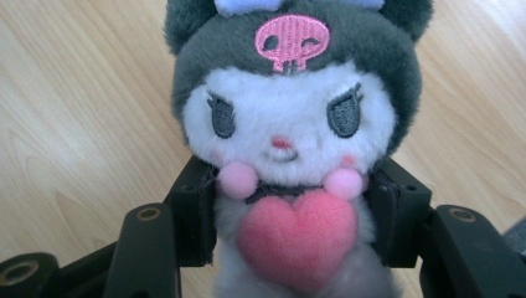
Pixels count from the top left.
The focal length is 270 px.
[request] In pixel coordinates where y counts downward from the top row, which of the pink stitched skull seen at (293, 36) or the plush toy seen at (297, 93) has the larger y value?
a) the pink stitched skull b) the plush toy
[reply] b
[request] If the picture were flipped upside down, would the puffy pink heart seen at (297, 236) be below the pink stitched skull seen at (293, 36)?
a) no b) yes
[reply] a
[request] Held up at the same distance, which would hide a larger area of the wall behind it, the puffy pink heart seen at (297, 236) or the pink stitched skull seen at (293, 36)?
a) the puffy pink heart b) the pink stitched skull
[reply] a
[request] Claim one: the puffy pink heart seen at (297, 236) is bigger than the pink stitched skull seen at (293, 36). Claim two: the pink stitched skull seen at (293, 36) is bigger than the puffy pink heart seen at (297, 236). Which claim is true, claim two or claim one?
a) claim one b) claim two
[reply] a
